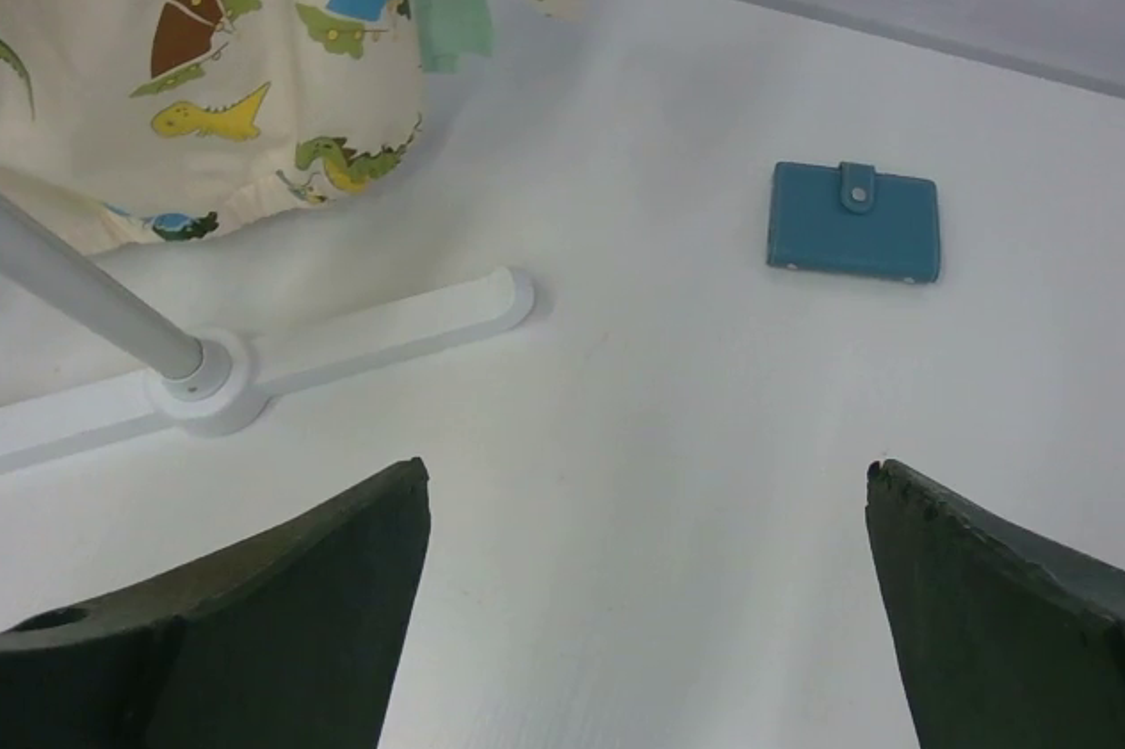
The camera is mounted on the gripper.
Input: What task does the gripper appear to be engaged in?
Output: Possibly approaching an item to grasp
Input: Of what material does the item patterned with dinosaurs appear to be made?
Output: Printed fabric
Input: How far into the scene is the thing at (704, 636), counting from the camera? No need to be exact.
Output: about 0.39 meters
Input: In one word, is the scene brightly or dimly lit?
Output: Brightly
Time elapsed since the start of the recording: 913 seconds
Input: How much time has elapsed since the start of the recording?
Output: The time elapsed since the start of the recording is 913 seconds.
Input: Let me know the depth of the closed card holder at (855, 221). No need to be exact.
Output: about 0.48 meters
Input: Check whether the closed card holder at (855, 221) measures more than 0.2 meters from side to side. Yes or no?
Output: no
